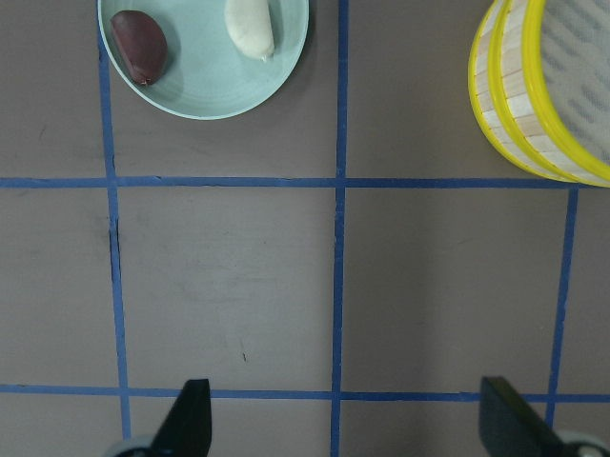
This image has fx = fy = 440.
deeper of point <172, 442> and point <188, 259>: Point <188, 259>
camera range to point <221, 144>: 45.8 cm
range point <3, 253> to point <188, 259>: 20.5 cm
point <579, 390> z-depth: 48.8 cm
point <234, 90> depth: 44.4 cm
